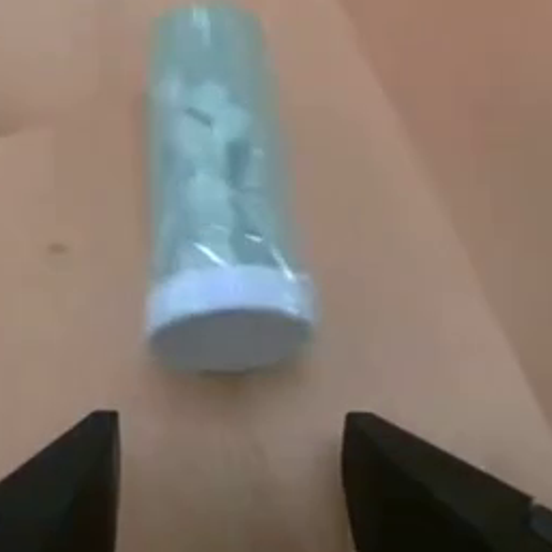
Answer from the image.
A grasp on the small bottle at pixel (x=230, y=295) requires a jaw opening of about 2.4 centimeters.
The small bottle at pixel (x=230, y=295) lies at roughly 9.9 centimeters from the camera.
